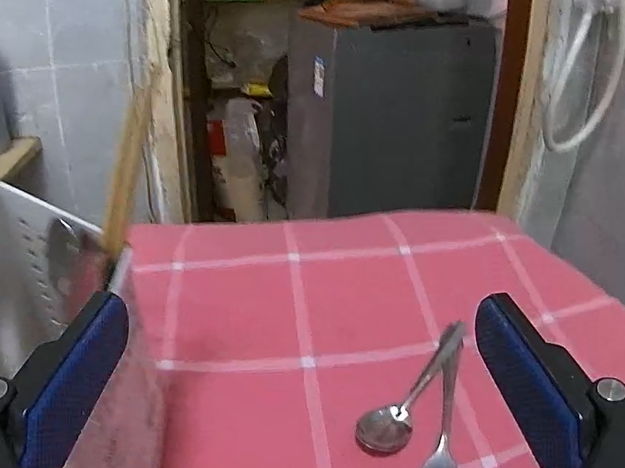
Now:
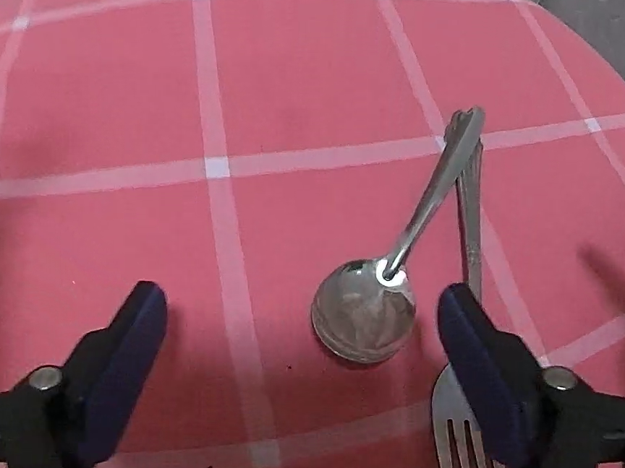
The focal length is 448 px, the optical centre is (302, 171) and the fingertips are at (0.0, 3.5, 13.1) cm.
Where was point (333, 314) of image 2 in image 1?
[367, 429]
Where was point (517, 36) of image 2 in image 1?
[499, 267]
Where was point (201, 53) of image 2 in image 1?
[296, 297]
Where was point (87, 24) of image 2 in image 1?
[225, 274]
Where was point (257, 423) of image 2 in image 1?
out of view
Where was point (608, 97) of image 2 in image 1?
[567, 295]
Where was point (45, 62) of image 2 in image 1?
[199, 295]
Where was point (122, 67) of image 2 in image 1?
[250, 303]
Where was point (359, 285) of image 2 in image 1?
[382, 416]
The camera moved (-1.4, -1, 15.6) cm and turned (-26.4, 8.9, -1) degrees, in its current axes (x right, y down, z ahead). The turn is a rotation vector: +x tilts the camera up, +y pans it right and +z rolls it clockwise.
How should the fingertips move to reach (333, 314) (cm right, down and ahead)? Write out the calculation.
Same point in image 1: (367, 429)
Lens distortion: too large to triangulate
Depth by eye ≈ 13.6 cm
Right of the camera ≈ 1.0 cm
Down from the camera ≈ 4.5 cm
From the fingertips = (right, down, depth) - fingertips = (1.0, 4.5, 13.6) - (0.0, 3.5, 13.1) = (1.0, 1.0, 0.5) cm
Between the fingers? maybe
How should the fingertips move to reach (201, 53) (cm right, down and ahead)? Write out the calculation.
Same point in image 1: (296, 297)
Lens distortion: too large to triangulate
Depth by eye ≈ 20.2 cm
Right of the camera ≈ -4.8 cm
Down from the camera ≈ -5.6 cm
From the fingertips = (right, down, depth) - fingertips = (-4.8, -5.6, 20.2) - (0.0, 3.5, 13.1) = (-4.8, -9.1, 7.1) cm
Between the fingers? no
